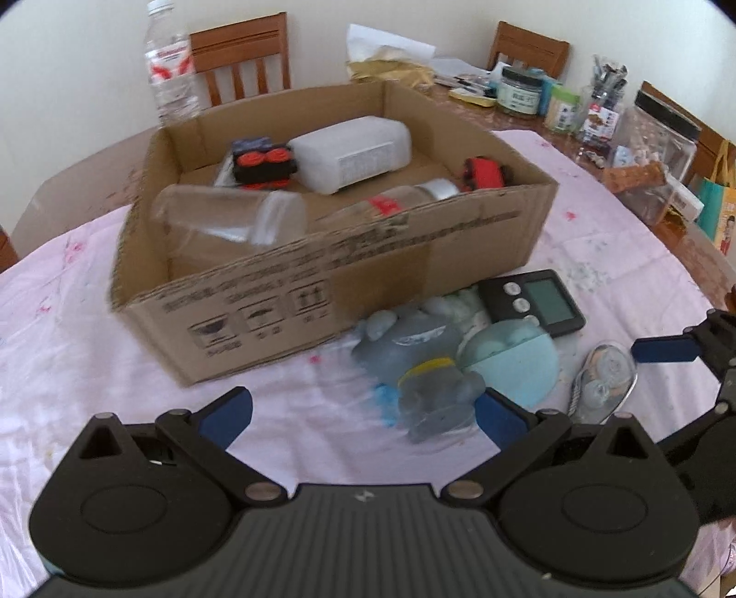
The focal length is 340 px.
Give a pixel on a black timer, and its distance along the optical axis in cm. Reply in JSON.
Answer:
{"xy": [539, 301], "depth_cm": 20.8}

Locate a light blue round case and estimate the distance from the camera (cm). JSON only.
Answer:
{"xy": [514, 363], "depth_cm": 16.1}

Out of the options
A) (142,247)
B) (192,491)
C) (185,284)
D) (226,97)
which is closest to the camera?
(192,491)

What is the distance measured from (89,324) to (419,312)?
0.237m

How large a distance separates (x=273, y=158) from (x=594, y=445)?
259mm

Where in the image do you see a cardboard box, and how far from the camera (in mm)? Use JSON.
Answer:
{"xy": [294, 294], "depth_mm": 154}

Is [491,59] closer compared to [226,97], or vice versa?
[226,97]

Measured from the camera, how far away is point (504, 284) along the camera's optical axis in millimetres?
214

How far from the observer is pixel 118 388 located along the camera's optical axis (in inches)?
6.71

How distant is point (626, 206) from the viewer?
0.304 meters

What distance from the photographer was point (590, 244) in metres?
0.259

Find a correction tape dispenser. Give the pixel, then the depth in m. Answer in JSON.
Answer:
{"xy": [602, 376], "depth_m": 0.176}

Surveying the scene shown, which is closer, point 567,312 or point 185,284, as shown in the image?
point 185,284

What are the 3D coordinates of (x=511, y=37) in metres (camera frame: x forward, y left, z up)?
(0.978, -0.606, 1.121)

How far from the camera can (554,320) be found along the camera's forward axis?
199 mm

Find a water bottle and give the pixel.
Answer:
[172, 69]

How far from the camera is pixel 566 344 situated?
0.645 ft

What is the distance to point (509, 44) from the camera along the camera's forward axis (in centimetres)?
100.3

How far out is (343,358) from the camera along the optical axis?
0.192 m

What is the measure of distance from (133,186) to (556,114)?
60.9 cm

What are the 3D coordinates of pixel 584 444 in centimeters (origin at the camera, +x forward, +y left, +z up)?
(7.5, -6.1, -3.8)

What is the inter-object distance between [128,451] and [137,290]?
0.345ft
